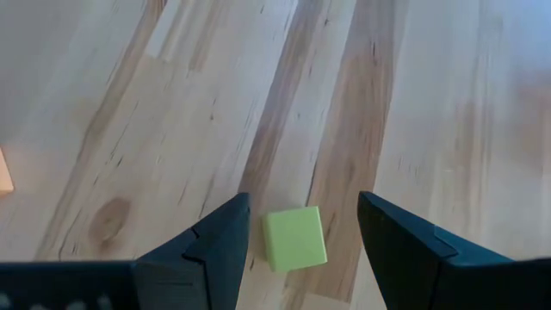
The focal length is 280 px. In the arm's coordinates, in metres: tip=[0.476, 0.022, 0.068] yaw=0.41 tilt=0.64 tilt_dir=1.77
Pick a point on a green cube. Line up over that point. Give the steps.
Green cube: at (294, 232)
Where the gripper would land: (287, 211)
Offset right in the image ≈ 0.003 m
Offset up in the image ≈ -0.010 m
Image right, in the arm's axes = (cos(yaw), sin(yaw)) = (cos(0.41), sin(0.41)) = (0.917, 0.399)
Image up, in the arm's axes = (-sin(yaw), cos(yaw)) = (-0.399, 0.917)
Move = offset right × image right + offset up × image up = 0.003 × (0.917, 0.399) + (-0.010) × (-0.399, 0.917) = (0.007, -0.008) m
Target = tip + move = (0.476, 0.022) + (0.007, -0.008) = (0.483, 0.014) m
Length of the move = √(0.007² + (-0.008)²) = 0.011 m
Lined up before moving (within 0.02 m)? 0.011 < 0.02, so yes
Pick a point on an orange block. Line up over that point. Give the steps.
Orange block: at (6, 185)
Where the gripper would land: (287, 211)
Offset right in the image ≈ -0.155 m
Offset up in the image ≈ 0.013 m
Image right, in the arm's axes = (cos(yaw), sin(yaw)) = (cos(0.41), sin(0.41)) = (0.917, 0.399)
Image up, in the arm's axes = (-sin(yaw), cos(yaw)) = (-0.399, 0.917)
Move = offset right × image right + offset up × image up = -0.155 × (0.917, 0.399) + 0.013 × (-0.399, 0.917) = (-0.147, -0.050) m
Target = tip + move = (0.476, 0.022) + (-0.147, -0.050) = (0.329, -0.028) m
Length of the move = √((-0.147)² + (-0.050)²) = 0.155 m
Lined up before moving (within 0.02 m)? 0.155 ≥ 0.02, so no
